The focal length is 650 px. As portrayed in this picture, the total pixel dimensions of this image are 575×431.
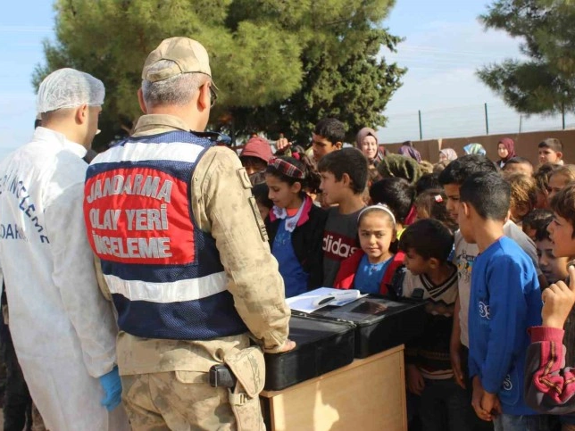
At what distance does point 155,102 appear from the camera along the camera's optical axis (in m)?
2.37

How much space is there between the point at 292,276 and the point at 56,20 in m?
17.7

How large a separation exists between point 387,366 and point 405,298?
34 centimetres

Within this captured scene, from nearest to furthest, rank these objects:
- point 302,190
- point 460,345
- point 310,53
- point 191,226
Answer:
point 191,226 < point 460,345 < point 302,190 < point 310,53

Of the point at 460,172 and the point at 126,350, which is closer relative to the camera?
the point at 126,350

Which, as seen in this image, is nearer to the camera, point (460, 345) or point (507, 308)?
point (507, 308)

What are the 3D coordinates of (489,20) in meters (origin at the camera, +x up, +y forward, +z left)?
(4.55, 15.31, -4.72)

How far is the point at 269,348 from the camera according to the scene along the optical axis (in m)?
2.32

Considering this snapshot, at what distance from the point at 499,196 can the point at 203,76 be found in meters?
1.35

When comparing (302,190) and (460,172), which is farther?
(302,190)

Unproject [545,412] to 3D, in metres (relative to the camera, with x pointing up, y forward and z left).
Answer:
(-0.65, 2.17, -0.85)

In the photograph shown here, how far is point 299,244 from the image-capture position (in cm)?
406

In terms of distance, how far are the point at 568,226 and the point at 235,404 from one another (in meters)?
1.54

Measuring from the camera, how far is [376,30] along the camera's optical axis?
2373 centimetres

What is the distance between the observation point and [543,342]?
7.27 ft

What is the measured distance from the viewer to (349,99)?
940 inches

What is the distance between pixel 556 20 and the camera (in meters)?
13.7

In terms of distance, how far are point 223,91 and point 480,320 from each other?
49.0 feet

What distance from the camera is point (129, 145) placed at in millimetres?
2332

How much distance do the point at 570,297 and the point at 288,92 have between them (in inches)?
630

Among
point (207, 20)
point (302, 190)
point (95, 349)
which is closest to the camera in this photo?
point (95, 349)

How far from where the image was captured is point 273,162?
13.9ft

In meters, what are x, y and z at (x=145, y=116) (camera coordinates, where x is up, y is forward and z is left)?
(0.36, 2.37, 0.51)
